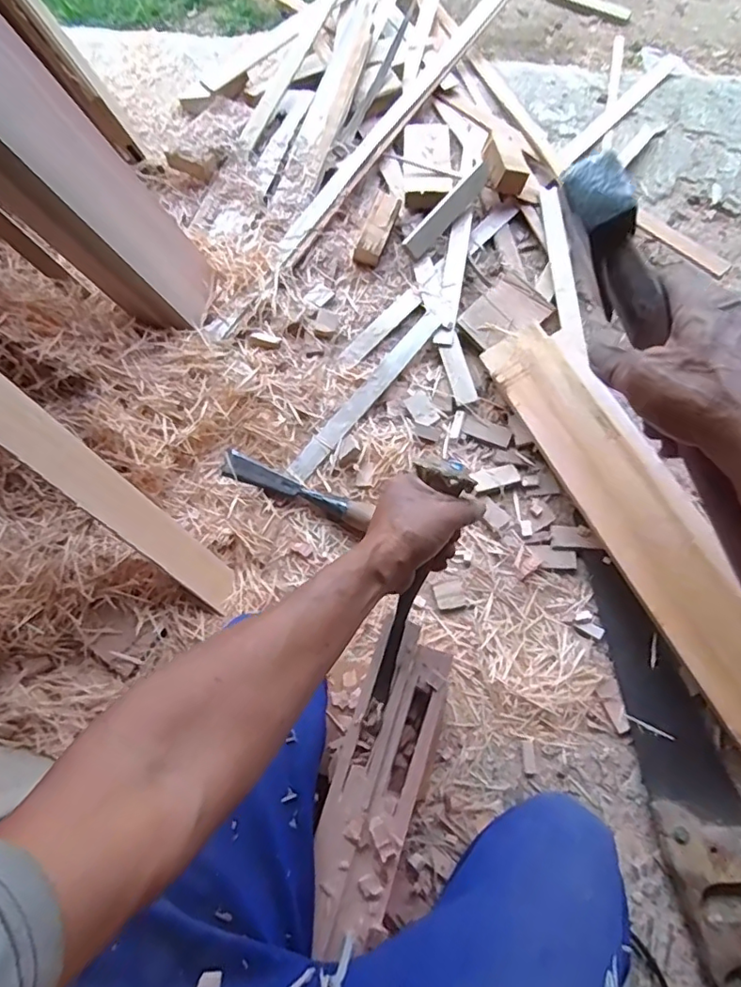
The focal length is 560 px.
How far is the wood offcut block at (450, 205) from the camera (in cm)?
91.3
